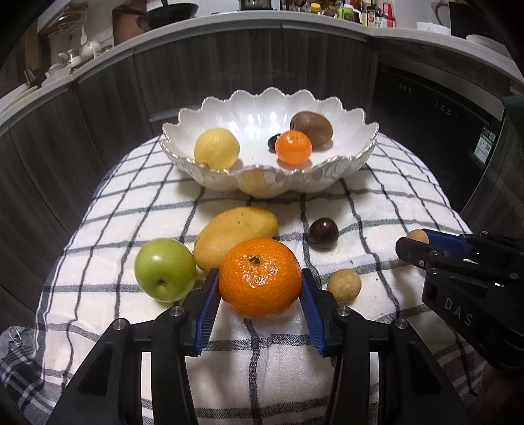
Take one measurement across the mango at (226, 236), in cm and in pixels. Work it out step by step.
Actual size ~ 7.3 cm
Edges: (193, 255), (271, 211)
Size in pixels = sqrt((271 - 193)**2 + (255 - 211)**2) = 90 px
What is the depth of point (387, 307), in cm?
12.8
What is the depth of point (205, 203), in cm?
22.0
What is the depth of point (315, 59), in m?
0.57
